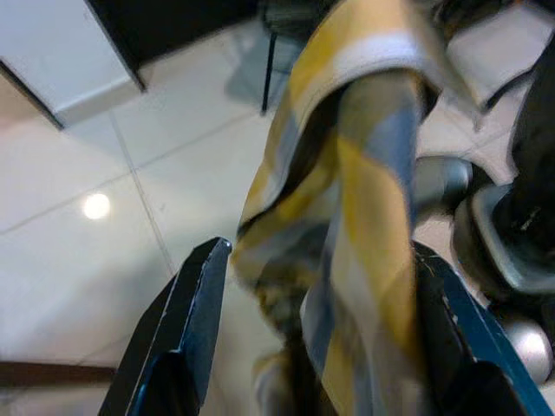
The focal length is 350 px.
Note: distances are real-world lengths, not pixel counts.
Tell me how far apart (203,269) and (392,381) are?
0.168 ft

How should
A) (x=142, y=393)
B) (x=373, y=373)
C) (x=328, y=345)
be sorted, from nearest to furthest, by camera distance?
(x=142, y=393) → (x=373, y=373) → (x=328, y=345)

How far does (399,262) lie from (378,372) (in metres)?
0.026

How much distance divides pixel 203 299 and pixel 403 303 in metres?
0.047

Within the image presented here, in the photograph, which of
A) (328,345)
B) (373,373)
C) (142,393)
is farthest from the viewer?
(328,345)

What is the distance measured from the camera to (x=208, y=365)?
8.4cm

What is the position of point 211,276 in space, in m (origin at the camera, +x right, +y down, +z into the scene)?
(-0.018, 0.018, 0.092)

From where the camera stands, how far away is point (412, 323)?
8.0cm

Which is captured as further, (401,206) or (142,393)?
(401,206)

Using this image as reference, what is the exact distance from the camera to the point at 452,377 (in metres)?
0.069

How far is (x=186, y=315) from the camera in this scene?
2.91 inches

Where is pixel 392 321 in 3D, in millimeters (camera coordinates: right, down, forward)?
(26, 26, 81)

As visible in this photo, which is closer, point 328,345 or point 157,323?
point 157,323

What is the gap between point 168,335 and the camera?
0.070 m

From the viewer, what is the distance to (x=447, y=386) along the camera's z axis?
70mm

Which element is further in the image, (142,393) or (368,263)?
(368,263)

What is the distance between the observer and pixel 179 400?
0.233 feet

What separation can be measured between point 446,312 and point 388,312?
0.013 meters

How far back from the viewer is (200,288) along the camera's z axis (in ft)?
0.268

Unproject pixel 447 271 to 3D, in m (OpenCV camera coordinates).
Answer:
(0.039, 0.015, 0.079)

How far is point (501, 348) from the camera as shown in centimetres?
6.6

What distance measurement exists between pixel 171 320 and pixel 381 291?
48mm
